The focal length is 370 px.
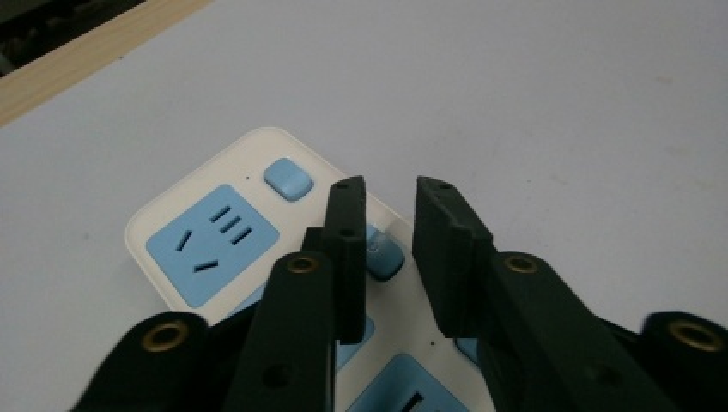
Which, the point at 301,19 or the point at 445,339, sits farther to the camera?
the point at 301,19

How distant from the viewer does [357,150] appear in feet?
0.562

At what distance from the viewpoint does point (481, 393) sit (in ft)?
0.299

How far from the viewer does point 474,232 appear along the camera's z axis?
0.077 metres

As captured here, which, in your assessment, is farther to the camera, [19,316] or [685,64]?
[685,64]

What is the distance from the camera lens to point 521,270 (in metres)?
0.072

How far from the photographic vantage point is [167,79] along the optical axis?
215 millimetres

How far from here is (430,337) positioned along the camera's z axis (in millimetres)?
100

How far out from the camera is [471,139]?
17.0 centimetres

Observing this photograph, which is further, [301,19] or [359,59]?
[301,19]

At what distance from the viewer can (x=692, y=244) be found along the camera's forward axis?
0.446 feet

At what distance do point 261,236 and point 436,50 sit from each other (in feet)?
0.486

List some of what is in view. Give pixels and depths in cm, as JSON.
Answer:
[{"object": "blue button", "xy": [383, 256], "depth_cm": 9.9}, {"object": "socket", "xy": [212, 242], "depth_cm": 12.1}]

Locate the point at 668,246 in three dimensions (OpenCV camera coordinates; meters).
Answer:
(0.112, 0.015, 0.136)

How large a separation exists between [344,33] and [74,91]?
16.2cm

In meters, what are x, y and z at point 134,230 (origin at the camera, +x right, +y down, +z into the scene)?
(-0.079, 0.008, 0.127)

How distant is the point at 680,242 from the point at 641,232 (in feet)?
0.043

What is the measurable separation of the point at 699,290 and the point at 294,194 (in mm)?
143
